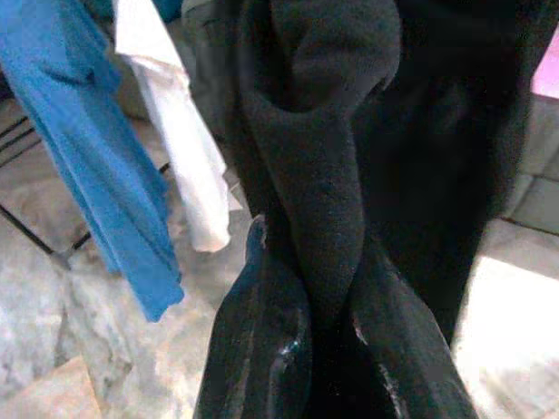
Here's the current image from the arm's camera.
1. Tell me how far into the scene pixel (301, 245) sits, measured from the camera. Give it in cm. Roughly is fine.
6 cm
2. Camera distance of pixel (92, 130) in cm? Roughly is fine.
61 cm
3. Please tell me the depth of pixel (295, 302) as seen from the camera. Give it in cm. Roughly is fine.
6 cm
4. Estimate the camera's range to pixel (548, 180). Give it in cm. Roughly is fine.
82 cm
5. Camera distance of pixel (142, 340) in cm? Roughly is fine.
88 cm
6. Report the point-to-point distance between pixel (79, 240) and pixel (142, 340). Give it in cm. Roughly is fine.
41 cm
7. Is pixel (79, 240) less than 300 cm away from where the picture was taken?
yes
